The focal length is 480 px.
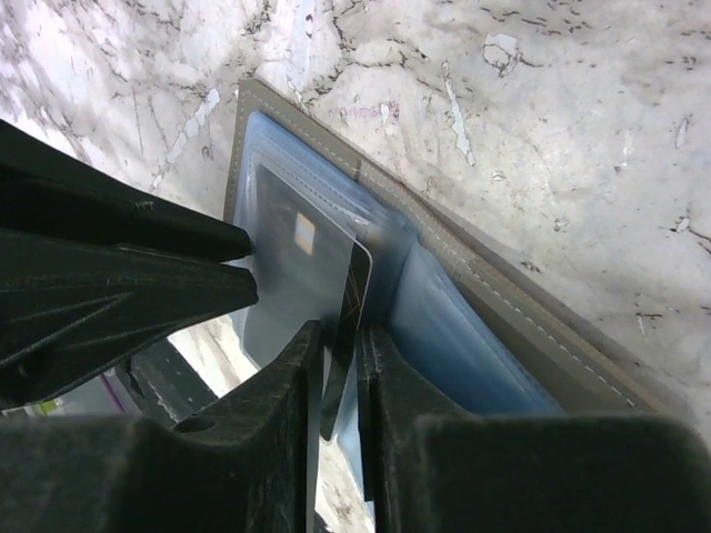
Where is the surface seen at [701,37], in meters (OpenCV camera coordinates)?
(0.055, -0.036, 0.075)

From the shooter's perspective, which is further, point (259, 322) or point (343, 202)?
point (259, 322)

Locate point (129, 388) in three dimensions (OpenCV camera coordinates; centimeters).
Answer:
(-19.6, 10.6, 41.8)

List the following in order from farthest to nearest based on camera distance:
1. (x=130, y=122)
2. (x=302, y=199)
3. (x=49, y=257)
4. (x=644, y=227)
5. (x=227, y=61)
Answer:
1. (x=130, y=122)
2. (x=227, y=61)
3. (x=302, y=199)
4. (x=49, y=257)
5. (x=644, y=227)

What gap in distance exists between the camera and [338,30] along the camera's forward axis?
0.128m

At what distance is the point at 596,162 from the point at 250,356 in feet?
0.485

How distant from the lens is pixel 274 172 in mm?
148

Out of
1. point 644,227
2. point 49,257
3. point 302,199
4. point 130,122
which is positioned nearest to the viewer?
point 644,227

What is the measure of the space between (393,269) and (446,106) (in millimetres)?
44

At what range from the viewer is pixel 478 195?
0.370 ft

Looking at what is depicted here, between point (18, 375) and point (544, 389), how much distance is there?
0.492 feet

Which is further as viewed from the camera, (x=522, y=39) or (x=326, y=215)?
(x=326, y=215)

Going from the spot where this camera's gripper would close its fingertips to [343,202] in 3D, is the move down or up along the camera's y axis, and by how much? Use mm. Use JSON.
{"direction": "up", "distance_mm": 37}

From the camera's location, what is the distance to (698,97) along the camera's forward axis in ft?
0.254

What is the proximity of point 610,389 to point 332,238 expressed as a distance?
0.254 ft

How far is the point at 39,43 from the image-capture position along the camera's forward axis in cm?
31.3

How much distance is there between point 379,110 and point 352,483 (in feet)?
0.490

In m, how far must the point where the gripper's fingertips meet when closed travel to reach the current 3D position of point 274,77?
0.082

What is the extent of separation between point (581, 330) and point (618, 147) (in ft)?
0.130

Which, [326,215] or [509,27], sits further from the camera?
[326,215]

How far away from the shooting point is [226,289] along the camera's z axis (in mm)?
148

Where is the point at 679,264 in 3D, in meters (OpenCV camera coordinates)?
(0.059, 0.000, 0.087)

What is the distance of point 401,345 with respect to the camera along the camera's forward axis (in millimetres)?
137

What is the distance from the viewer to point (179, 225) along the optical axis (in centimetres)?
14.8

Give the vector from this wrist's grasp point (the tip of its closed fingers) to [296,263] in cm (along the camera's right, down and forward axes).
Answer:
(-1.5, -2.0, 0.2)

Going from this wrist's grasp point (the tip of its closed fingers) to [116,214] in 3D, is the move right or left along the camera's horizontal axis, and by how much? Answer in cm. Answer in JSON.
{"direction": "left", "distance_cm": 6.5}

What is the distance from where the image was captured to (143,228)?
0.146 m
